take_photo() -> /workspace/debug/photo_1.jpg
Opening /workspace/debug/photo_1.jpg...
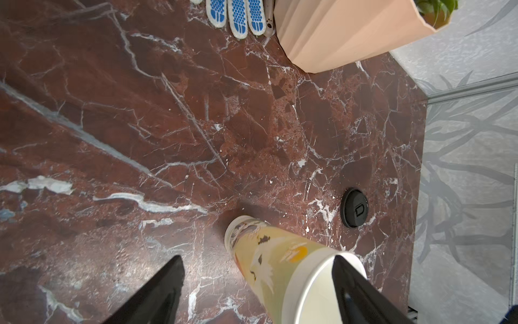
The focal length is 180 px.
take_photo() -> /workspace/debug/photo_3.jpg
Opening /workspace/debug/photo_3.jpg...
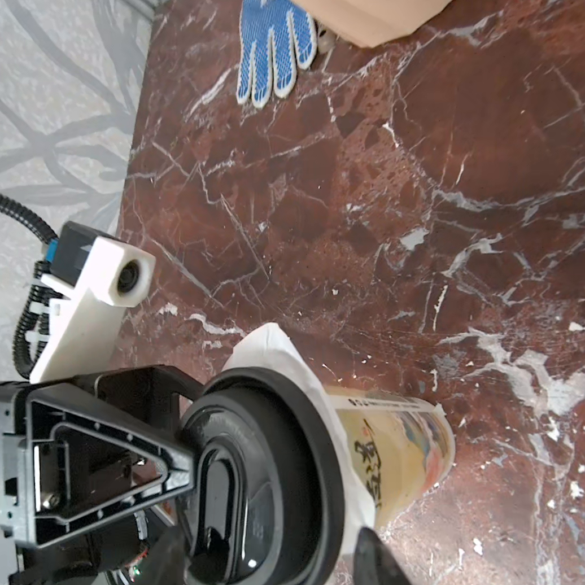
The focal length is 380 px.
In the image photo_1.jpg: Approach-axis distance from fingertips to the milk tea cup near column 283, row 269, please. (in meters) 0.03 meters
